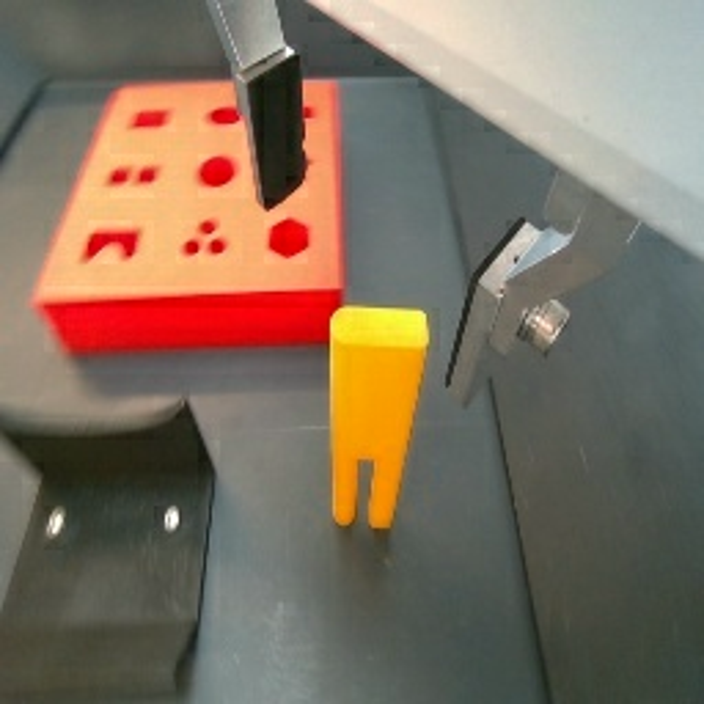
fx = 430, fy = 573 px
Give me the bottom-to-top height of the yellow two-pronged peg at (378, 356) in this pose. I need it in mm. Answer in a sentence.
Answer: Its top is 152 millimeters up.
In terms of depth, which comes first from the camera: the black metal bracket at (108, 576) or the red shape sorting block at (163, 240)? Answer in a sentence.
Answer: The black metal bracket is closer to the camera.
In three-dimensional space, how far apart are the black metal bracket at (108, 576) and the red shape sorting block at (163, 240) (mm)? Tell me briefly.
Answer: Close to 188 millimeters.
